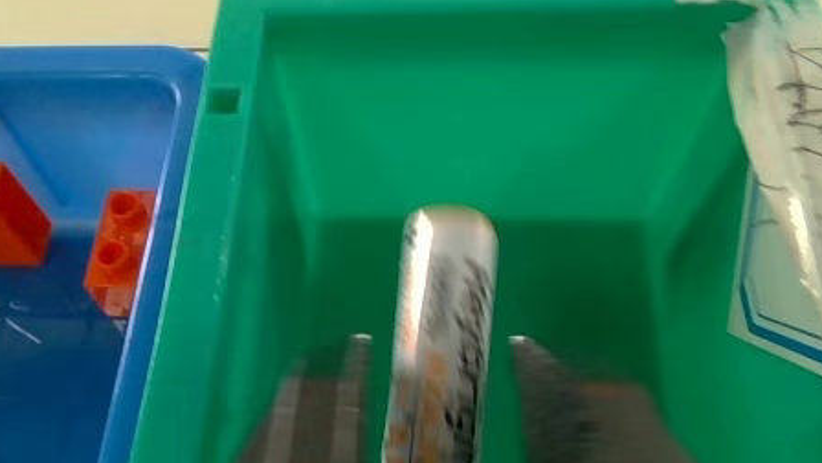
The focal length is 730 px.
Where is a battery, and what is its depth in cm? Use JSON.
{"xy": [465, 278], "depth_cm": 12.0}
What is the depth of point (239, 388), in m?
0.136
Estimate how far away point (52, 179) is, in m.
0.217
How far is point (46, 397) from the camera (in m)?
0.211
